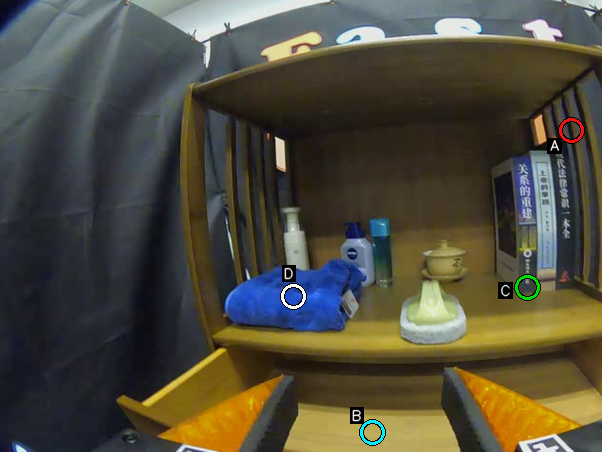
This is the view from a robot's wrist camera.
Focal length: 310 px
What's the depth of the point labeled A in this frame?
Roughly 340 mm.

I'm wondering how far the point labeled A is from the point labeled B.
Roughly 599 mm.

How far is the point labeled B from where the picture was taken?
Roughly 299 mm.

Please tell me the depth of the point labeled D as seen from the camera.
Roughly 406 mm.

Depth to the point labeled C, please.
Roughly 407 mm.

